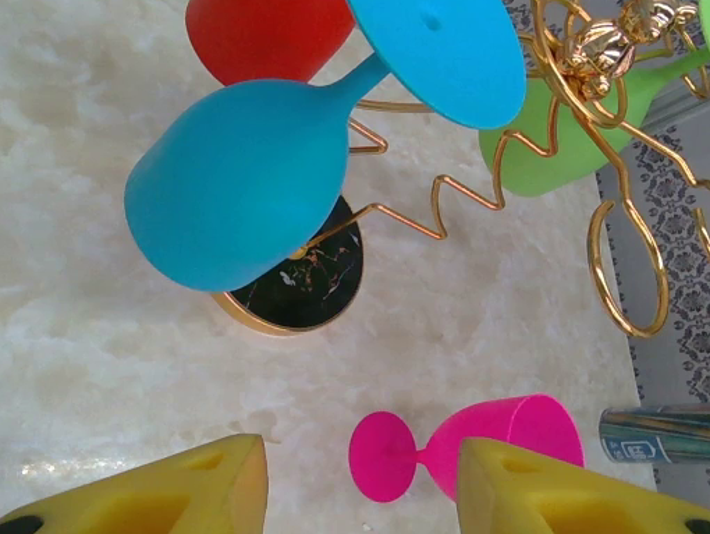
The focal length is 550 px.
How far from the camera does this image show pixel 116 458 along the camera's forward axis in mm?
354

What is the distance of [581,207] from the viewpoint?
2.639ft

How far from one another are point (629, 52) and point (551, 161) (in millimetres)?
121

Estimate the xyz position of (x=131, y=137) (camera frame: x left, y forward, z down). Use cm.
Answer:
(17.1, 41.8, -9.9)

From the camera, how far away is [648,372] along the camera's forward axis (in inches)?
32.32

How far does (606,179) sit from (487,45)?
81.6 centimetres

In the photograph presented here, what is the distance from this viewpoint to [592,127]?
0.746 ft

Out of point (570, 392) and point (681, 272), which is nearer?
point (570, 392)

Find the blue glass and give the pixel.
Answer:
(235, 181)

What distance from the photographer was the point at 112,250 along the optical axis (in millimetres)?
387

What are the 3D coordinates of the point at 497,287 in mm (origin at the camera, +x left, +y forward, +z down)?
(-165, 634, 24)

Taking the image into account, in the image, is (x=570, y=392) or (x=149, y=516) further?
(x=570, y=392)

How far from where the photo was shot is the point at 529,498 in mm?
69

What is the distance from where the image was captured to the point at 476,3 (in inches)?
6.76

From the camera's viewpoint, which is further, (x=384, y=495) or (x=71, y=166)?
(x=384, y=495)

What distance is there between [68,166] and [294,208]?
0.254 m

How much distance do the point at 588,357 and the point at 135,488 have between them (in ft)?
2.373

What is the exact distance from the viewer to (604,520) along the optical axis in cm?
7.0
